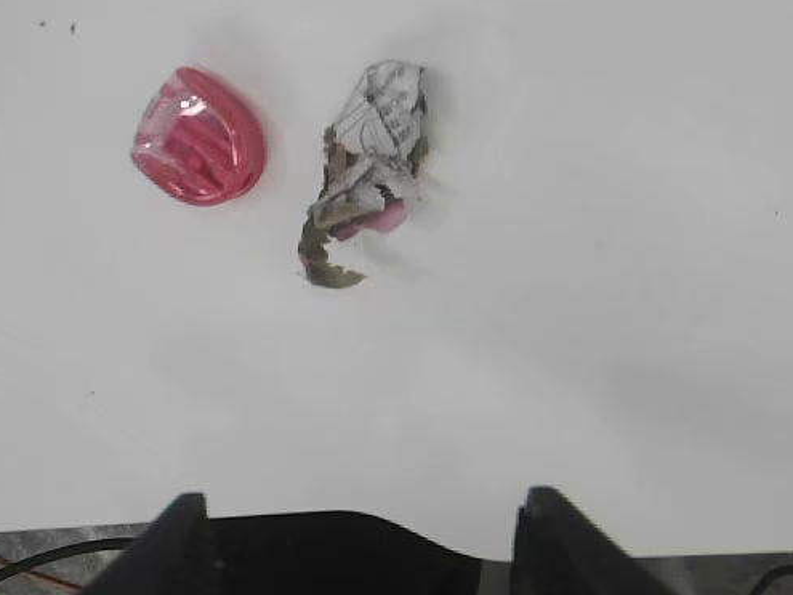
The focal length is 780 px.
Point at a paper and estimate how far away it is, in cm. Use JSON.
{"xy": [375, 145], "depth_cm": 24.6}
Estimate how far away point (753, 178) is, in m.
0.234
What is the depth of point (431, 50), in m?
0.244
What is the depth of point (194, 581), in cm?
10.4
